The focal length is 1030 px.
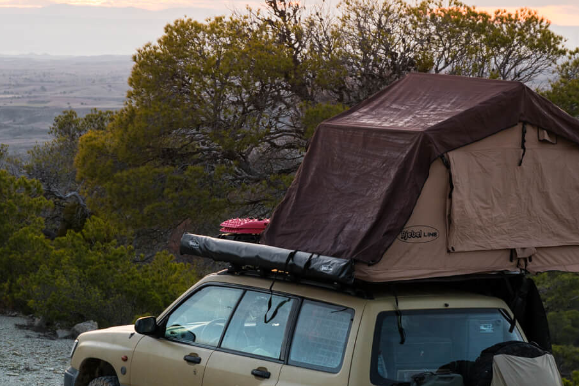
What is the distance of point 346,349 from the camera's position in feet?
20.9

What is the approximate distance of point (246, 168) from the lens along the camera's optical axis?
25101mm

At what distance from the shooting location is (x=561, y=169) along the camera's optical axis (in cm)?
766

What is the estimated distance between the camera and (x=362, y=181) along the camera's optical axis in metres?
7.30

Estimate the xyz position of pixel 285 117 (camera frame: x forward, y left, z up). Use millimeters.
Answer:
(26110, 108, 1908)

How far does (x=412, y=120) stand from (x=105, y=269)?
11.1 m

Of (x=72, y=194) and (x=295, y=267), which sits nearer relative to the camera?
(x=295, y=267)

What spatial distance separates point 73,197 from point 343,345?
25.1 meters

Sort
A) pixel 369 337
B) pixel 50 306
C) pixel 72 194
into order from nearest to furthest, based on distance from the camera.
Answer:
pixel 369 337
pixel 50 306
pixel 72 194

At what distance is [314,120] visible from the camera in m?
23.8

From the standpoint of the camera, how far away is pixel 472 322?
22.2 feet

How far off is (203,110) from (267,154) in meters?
1.90

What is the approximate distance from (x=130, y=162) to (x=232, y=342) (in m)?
18.5

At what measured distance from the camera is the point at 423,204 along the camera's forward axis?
7030 millimetres

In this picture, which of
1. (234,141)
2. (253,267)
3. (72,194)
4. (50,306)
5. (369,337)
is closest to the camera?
(369,337)

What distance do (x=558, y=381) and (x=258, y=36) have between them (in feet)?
67.3

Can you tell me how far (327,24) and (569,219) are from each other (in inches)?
809

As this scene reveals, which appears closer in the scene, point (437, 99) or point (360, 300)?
point (360, 300)

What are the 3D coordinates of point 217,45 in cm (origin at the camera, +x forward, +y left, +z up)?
(2603, 182, 372)

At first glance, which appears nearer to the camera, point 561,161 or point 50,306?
point 561,161

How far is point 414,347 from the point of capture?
650cm

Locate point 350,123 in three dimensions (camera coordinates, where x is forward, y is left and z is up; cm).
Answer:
(786, -46, 53)

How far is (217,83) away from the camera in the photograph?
2534 centimetres
